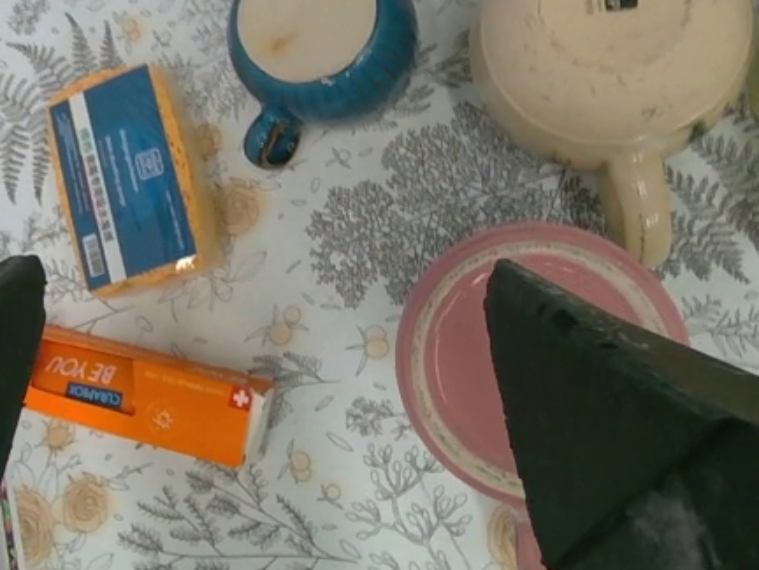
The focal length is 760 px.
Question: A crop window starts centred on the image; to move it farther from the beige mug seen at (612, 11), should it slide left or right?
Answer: left

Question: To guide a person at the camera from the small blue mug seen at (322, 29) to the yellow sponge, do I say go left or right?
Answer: left

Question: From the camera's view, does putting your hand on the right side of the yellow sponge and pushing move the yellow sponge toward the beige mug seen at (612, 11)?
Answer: no

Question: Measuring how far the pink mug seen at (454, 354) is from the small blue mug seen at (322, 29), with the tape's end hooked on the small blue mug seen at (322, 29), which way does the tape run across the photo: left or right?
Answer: right

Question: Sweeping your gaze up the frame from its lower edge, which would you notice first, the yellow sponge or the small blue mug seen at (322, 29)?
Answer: the yellow sponge

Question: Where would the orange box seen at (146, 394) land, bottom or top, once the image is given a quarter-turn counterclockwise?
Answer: bottom

